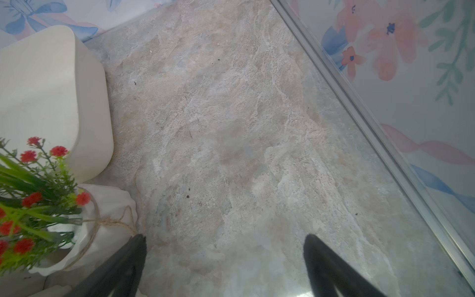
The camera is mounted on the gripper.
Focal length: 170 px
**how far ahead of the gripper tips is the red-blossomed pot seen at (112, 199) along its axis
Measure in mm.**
around 115 millimetres

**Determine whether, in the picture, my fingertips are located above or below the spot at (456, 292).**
above

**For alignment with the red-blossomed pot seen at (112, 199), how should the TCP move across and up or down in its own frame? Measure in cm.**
left 16.2 centimetres; down 7.6 centimetres

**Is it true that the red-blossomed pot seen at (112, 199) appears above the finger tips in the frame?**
yes

